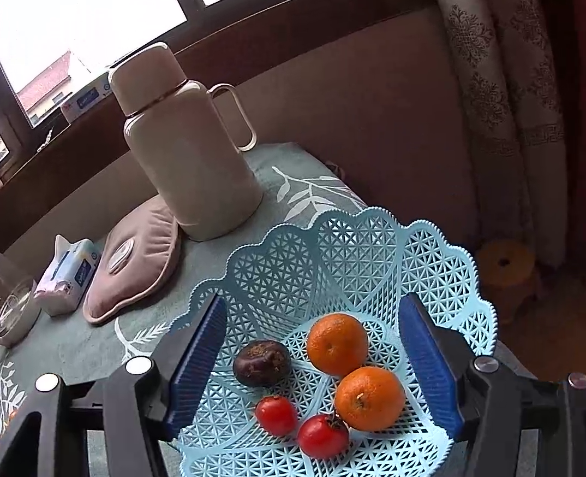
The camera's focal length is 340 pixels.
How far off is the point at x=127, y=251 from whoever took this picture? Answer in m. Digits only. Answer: 0.396
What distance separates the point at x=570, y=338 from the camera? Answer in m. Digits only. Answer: 0.667
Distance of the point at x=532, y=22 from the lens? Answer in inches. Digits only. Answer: 18.4
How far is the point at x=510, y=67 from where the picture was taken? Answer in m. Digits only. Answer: 0.550
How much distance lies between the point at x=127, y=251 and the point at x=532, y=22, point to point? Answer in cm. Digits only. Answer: 87.1
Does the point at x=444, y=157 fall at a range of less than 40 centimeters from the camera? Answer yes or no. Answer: no
